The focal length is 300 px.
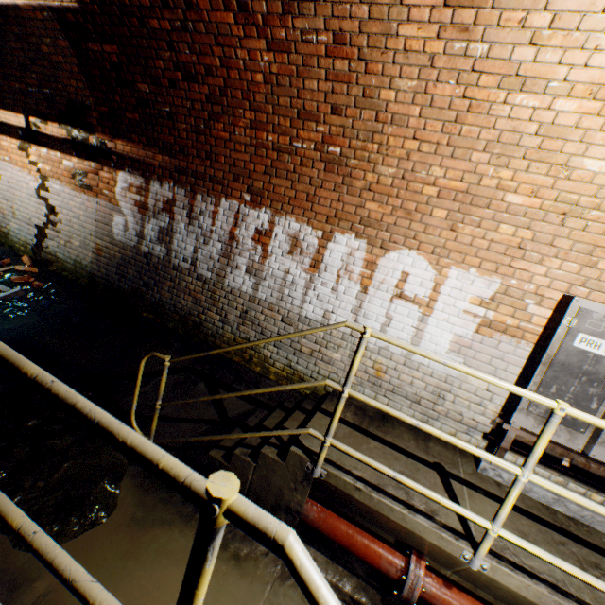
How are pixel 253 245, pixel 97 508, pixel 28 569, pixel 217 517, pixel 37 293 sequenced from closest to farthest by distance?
pixel 217 517
pixel 28 569
pixel 97 508
pixel 253 245
pixel 37 293

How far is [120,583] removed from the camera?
2199 mm

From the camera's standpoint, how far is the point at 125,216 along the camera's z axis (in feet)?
16.1

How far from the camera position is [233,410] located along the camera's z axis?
3.94 m

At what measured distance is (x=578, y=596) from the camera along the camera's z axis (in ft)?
6.72

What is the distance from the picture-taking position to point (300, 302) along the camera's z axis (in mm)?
3936

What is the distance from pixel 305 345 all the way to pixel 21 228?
6277 millimetres

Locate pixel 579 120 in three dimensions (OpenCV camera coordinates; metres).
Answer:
(2.09, -1.37, 2.28)

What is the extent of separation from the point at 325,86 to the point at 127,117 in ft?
10.4

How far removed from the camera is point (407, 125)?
2834mm

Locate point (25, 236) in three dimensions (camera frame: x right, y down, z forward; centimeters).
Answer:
(-546, -129, 596)

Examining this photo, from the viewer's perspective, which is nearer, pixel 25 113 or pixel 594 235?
pixel 594 235

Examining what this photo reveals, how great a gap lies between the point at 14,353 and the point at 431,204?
331cm

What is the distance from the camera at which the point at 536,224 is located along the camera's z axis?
2.79 m

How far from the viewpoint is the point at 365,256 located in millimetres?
3533

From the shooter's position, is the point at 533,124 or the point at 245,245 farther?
the point at 245,245

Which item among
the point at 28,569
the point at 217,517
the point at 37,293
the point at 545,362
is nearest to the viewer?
the point at 217,517

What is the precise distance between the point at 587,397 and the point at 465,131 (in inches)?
102

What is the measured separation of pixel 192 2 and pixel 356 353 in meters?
3.63

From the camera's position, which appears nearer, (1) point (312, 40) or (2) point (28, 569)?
(2) point (28, 569)

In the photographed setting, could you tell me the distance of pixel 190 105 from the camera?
3791mm

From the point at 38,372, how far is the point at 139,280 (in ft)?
15.3

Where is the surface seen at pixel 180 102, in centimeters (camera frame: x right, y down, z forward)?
(-155, -254, 384)
